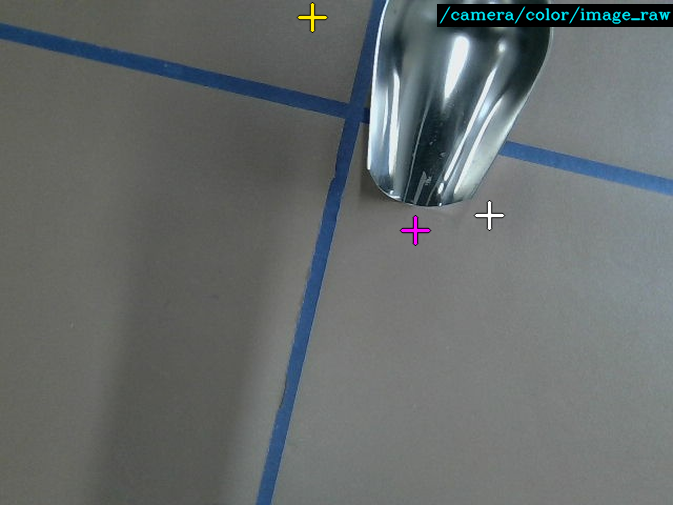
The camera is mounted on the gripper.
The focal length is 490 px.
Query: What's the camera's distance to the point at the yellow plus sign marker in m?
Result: 0.314
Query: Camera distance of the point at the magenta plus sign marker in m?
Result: 0.322
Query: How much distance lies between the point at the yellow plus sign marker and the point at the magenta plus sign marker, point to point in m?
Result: 0.154
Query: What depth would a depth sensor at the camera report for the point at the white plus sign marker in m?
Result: 0.322
